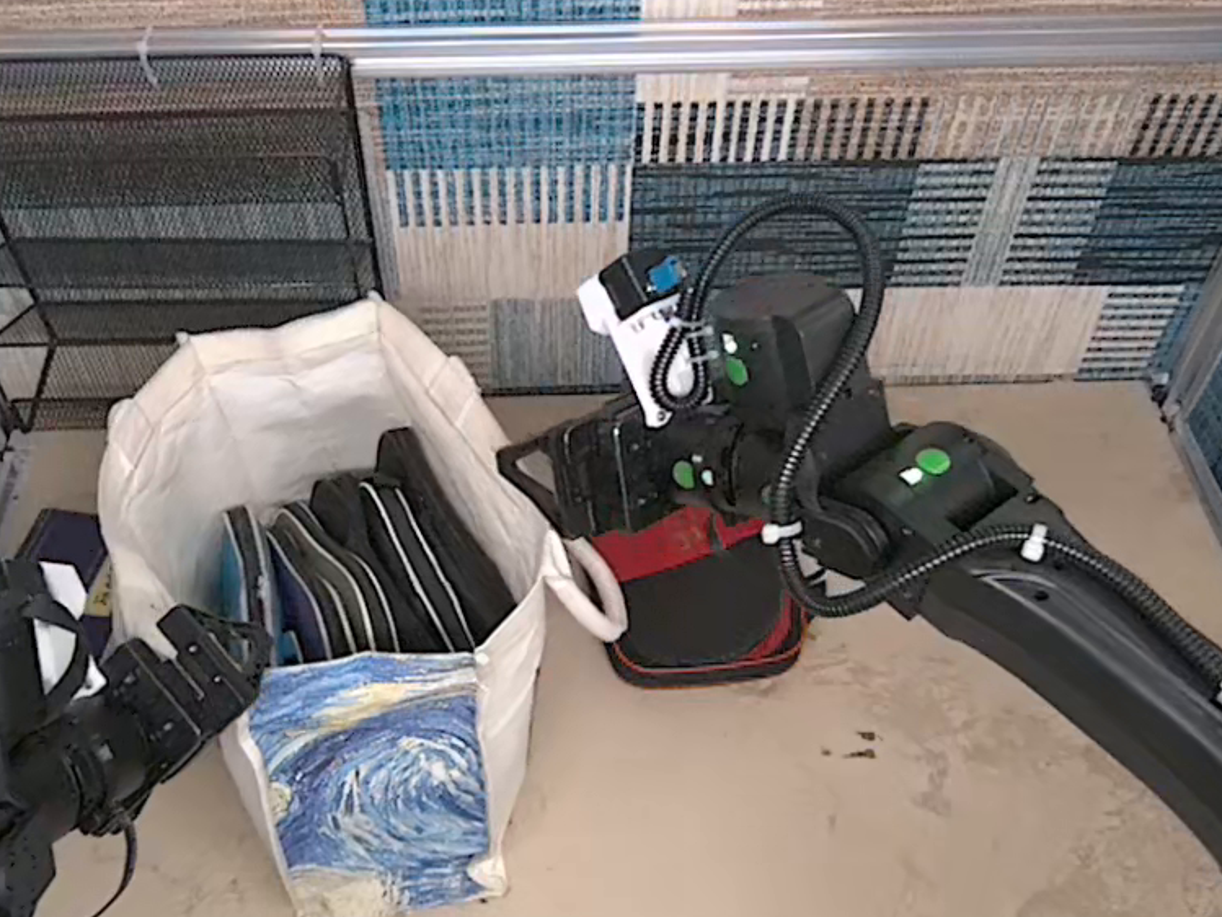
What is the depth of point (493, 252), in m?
1.14
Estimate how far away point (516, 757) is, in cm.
82.4
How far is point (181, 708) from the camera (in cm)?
63.3
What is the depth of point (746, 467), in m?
0.64
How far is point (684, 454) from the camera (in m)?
0.66
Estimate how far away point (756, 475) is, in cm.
63.1
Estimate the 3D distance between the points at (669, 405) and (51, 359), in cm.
72.9
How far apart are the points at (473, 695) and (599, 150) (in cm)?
53.9
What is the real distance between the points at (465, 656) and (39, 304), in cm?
65.7
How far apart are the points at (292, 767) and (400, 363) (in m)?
0.30
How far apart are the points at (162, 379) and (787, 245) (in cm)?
58.2
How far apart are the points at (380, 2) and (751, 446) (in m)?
0.52
